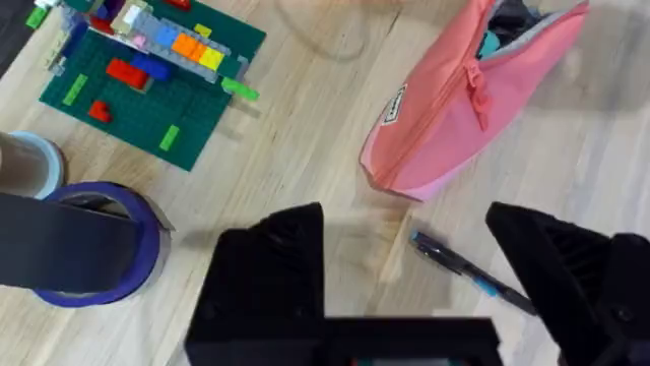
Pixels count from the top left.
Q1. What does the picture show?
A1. A gripper is held over a light wooden surface with a pink zip pouch, a pen, a roll of tape and toy bricks on a green baseplate.

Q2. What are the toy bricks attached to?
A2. A green baseplate

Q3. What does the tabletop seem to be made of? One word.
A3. Wood

Q4. Check whether the distance from the camera to the point at (556, 153) exceeds 900 mm. (yes/no)
A4. No

Q5. please estimate depth for the point at (502, 269)
Report lengths in millimetres.
A5. 347 mm

Q6. So which is further, the bag at (447, 113) or the point at (205, 81)?
A6. The point at (205, 81)

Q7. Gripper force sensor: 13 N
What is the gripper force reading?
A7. The gripper force sensor reads 13 N.

Q8. What's the camera depth reading for the point at (17, 254)? Report lengths in millimetres.
A8. 202 mm

